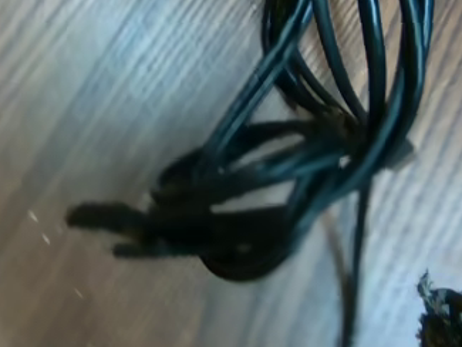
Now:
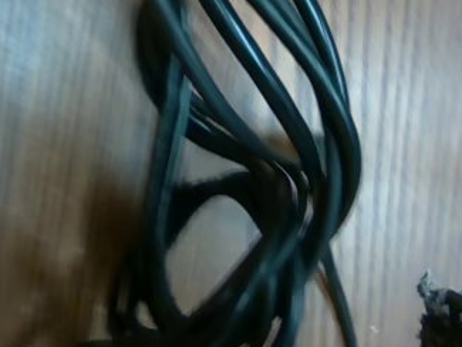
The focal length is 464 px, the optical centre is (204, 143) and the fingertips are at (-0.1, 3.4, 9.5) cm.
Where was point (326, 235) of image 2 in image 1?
[361, 169]
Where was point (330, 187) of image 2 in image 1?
[386, 115]
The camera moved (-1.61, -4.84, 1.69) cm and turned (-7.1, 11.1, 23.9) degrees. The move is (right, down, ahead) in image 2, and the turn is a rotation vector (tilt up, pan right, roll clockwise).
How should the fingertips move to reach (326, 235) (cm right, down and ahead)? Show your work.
Match in image 1: (361, 169)
Lens distortion: small
With the camera's turn undone = (361, 169) rotated by (7.1, -11.1, -23.9) degrees = (255, 68)
Parallax in y = 68 - 235 = -167 px
Pixels from centre = 68 - 143 = -75 px
Depth = (focal length × move down - pixels from centre × move ahead) / parallax = (464 × (-4.84) - (-75) × 1.69) / (-167) = (-2245.76 - (-126.75)) / (-167) = -2119.01 / (-167) = 12.7 cm
Right of the camera = (x - centre x) × depth / focal length = (326 - 204) × 12.7 / 464 = 3.3 cm
Down from the camera = (y - centre y) × depth / focal length = (235 - 143) × 12.7 / 464 = 2.5 cm
Offset = (right, down, depth) - fingertips = (3.3, 2.5, 12.7) - (-0.1, 3.4, 9.5) = (3.4, -0.9, 3.2) cm
Between the fingers? no
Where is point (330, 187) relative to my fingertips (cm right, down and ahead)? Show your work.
Match in image 1: (386, 115)
Lens distortion: small
With the camera's turn undone = (386, 115) rotated by (7.1, -11.1, -23.9) degrees = (256, 9)
Parallax in y = 9 - 187 = -178 px
Pixels from centre = 9 - 143 = -134 px
Depth = (focal length × move down - pixels from centre × move ahead) / parallax = (464 × (-4.84) - (-134) × 1.69) / (-178) = (-2245.76 - (-226.46)) / (-178) = -2019.3 / (-178) = 11.3 cm
Right of the camera = (x - centre x) × depth / focal length = (330 - 204) × 11.3 / 464 = 3.1 cm
Down from the camera = (y - centre y) × depth / focal length = (187 - 143) × 11.3 / 464 = 1.1 cm
Offset = (right, down, depth) - fingertips = (3.1, 1.1, 11.3) - (-0.1, 3.4, 9.5) = (3.2, -2.3, 1.8) cm
Between the fingers? no
